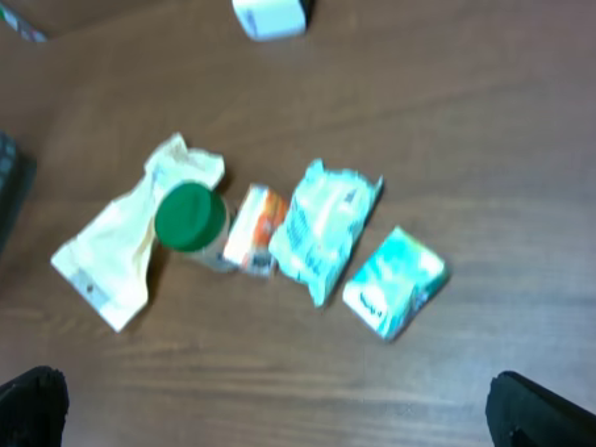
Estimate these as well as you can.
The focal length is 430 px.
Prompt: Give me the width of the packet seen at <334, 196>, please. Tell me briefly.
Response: That'd be about 0.067 metres.

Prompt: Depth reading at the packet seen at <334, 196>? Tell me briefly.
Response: About 0.399 metres.

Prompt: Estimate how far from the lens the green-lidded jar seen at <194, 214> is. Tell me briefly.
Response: I'd say 0.385 metres.

